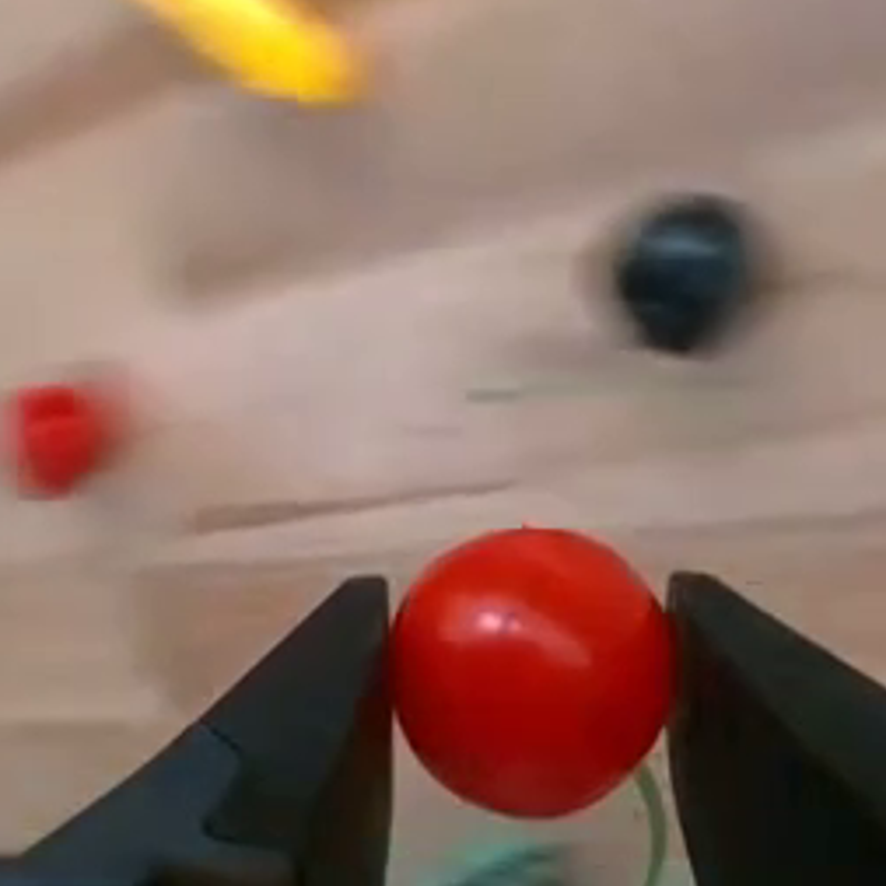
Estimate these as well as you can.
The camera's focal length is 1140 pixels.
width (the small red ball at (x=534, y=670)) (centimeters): 2.5
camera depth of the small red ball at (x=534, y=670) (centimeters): 9.1
